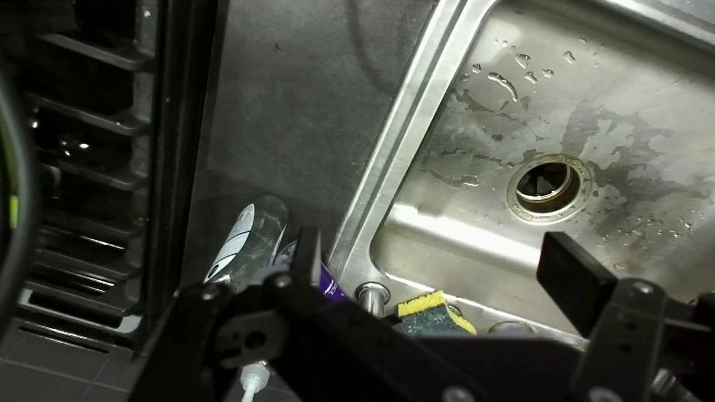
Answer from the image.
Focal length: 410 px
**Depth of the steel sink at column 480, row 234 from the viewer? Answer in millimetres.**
587

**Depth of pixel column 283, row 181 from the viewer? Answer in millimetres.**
476

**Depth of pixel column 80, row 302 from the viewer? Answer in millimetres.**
460

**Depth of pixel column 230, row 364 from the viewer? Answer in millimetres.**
108

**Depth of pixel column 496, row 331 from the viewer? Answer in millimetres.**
547

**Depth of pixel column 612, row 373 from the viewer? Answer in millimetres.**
75

